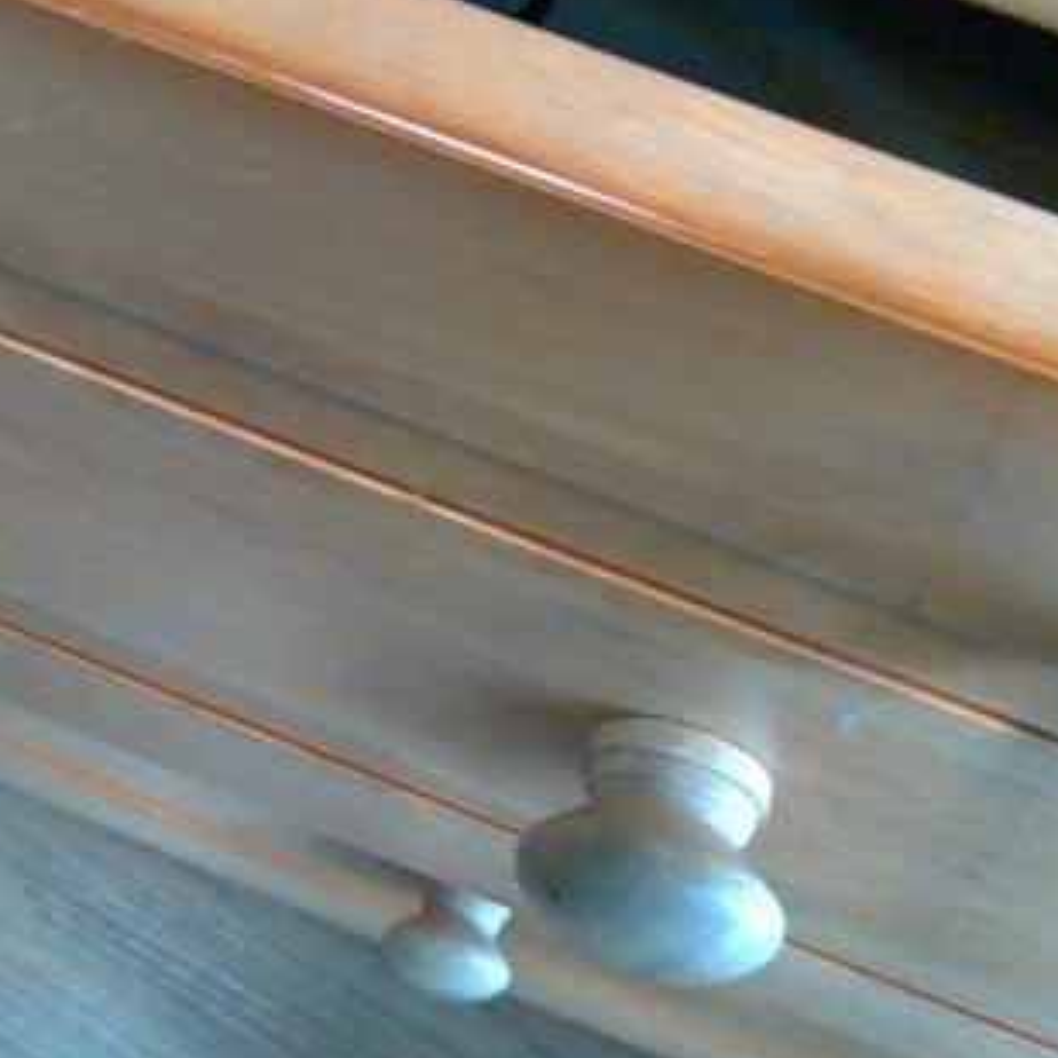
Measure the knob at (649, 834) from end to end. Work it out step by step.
Actual size ~ 2.2 cm
Endpoints: (649, 719), (649, 980)
Size in the image = 980 - 719 = 261 px
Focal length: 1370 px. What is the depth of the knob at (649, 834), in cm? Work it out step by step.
Distance from the camera = focal length * actual size / size in the image = 1370 * 2.2 / 261 = 11.5 cm
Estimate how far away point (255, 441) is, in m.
0.109
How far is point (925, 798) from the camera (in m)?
0.116
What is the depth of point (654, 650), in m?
0.113
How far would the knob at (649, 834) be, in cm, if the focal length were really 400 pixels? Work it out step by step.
Distance from the camera = focal length * actual size / size in the image = 400 * 2.2 / 261 = 3.4 cm
